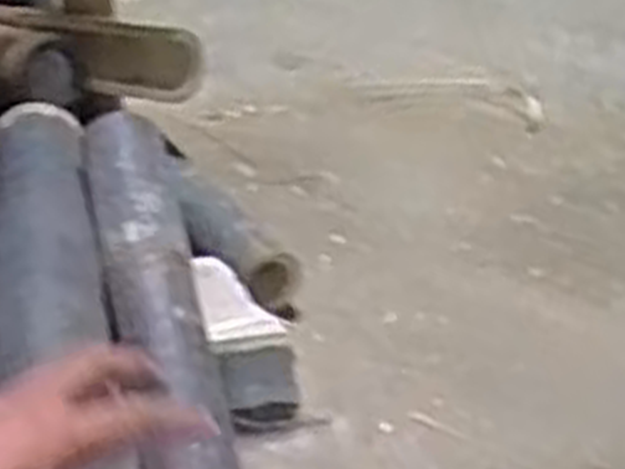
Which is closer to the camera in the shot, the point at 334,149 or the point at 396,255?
the point at 396,255

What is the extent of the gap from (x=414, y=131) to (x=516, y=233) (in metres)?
0.172

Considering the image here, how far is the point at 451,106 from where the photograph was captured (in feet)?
4.479

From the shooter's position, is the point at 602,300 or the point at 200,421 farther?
the point at 602,300

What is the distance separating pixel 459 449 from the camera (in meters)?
0.967

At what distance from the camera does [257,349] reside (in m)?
0.948

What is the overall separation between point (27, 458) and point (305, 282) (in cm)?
58.7

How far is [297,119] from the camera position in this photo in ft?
4.364

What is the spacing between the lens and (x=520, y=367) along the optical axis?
104.5 centimetres

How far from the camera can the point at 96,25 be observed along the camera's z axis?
1136 mm

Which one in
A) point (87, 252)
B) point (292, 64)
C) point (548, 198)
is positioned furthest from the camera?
point (292, 64)

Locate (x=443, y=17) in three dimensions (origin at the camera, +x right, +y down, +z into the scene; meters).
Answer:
(0.153, -0.255, 1.535)

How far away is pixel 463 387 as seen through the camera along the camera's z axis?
102.7cm

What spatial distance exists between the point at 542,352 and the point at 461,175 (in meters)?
0.268

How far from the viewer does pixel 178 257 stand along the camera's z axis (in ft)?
3.025

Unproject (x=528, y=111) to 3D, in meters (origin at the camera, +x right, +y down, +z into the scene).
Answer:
(0.223, -0.129, 1.374)

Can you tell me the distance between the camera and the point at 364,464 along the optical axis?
0.941 m

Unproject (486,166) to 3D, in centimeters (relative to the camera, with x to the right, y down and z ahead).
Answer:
(17.1, -6.8, 130.7)

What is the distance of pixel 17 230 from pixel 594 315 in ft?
1.612

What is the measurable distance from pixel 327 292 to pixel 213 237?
10.5 cm

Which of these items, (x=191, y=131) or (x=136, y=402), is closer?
(x=136, y=402)

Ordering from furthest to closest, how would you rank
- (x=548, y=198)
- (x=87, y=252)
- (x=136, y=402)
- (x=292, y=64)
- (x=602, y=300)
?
(x=292, y=64)
(x=548, y=198)
(x=602, y=300)
(x=87, y=252)
(x=136, y=402)

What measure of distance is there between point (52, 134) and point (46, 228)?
0.087m
